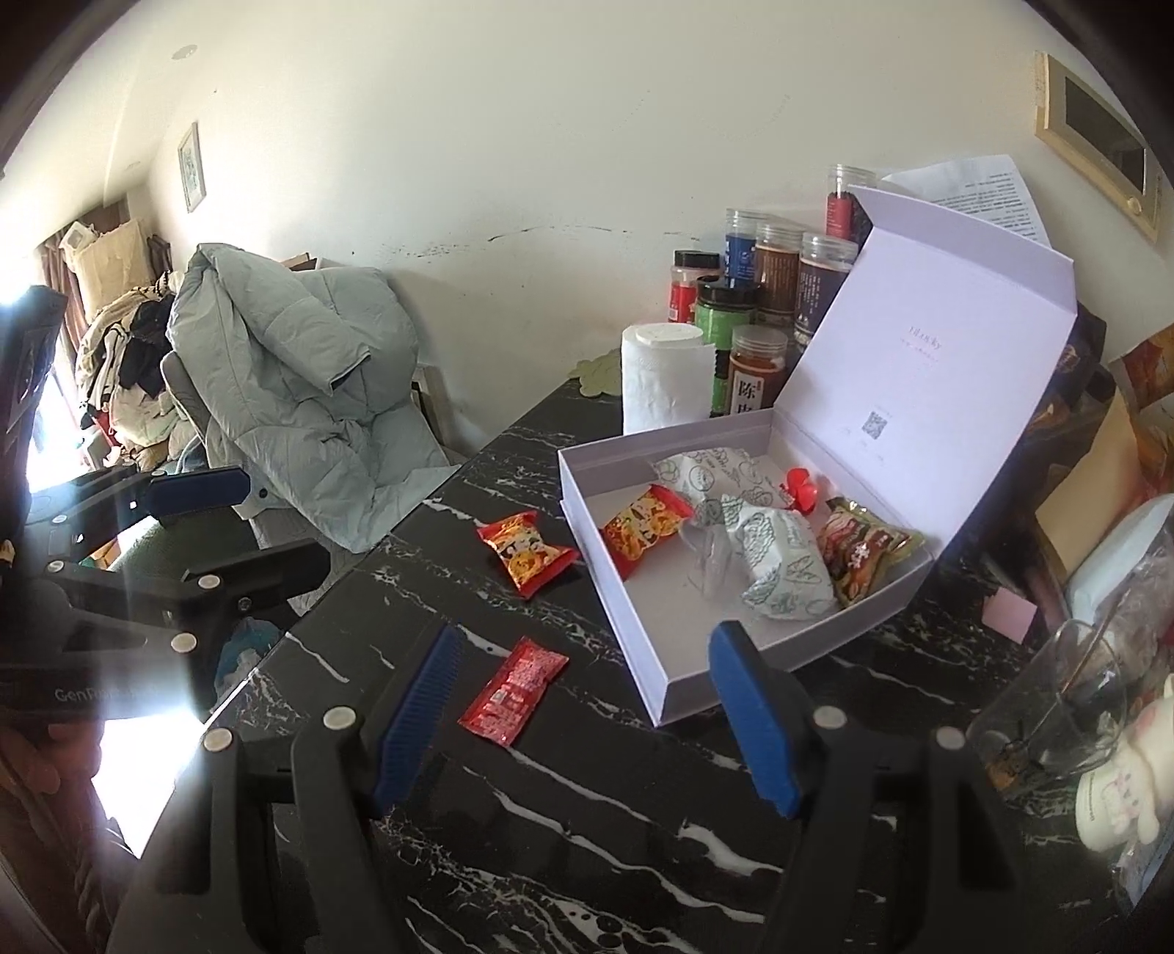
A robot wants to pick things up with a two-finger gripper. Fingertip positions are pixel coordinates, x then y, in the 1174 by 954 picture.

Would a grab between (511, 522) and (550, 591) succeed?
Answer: Yes

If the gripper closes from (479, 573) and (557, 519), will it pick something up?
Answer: No

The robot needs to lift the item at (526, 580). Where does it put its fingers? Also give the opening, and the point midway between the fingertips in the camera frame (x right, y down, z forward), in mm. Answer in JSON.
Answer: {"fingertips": [[491, 573], [553, 538]], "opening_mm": 60, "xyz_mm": [-48, 38, 359]}

